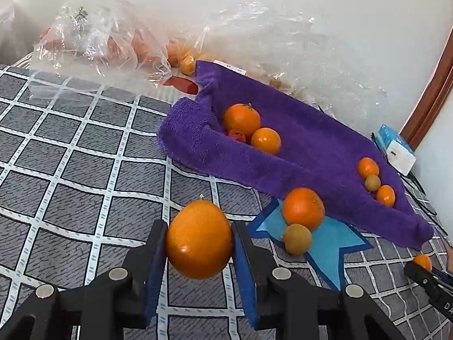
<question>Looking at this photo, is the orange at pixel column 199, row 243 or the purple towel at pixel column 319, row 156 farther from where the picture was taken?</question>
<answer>purple towel</answer>
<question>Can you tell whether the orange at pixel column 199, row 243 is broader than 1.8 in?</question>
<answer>nope</answer>
